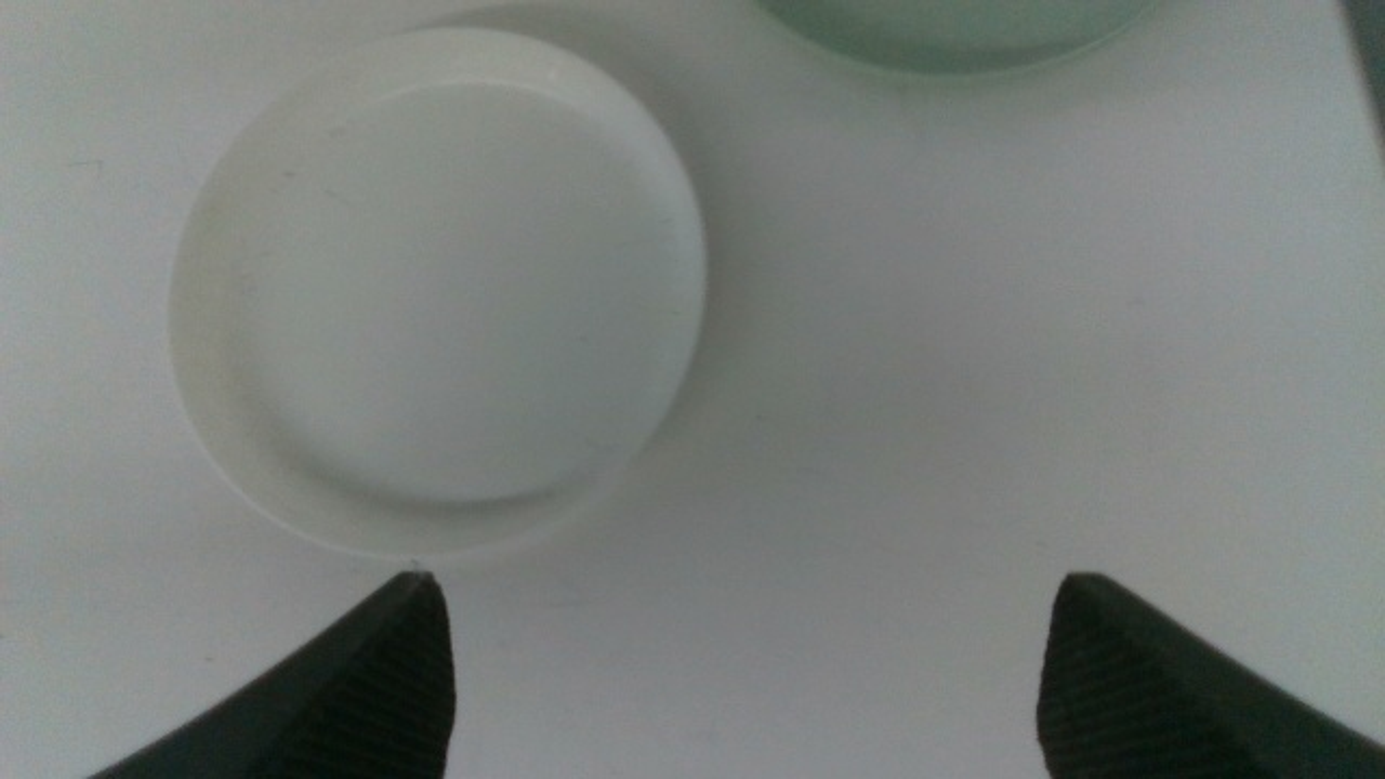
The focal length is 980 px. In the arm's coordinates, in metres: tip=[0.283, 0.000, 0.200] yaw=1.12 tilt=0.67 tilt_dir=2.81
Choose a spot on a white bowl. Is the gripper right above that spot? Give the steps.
White bowl: at (444, 284)
Spot straight below the gripper: (770, 693)
Gap right in the picture ≈ -0.111 m
Gap up in the picture ≈ 0.137 m
Picture right, in the arm's axes = (cos(yaw), sin(yaw)) = (cos(1.12), sin(1.12)) = (0.436, 0.900)
Picture up, in the arm's axes = (-sin(yaw), cos(yaw)) = (-0.900, 0.436)
Move = gap right × picture right + gap up × picture up = -0.111 × (0.436, 0.900) + 0.137 × (-0.900, 0.436) = (-0.172, -0.040) m
Goal = tip + move = (0.283, 0.000) + (-0.172, -0.040) = (0.111, -0.040) m
Length of the move = √((-0.172)² + (-0.040)²) = 0.177 m
Lined up (within 0.02 m)? 0.177 ≥ 0.02, so no
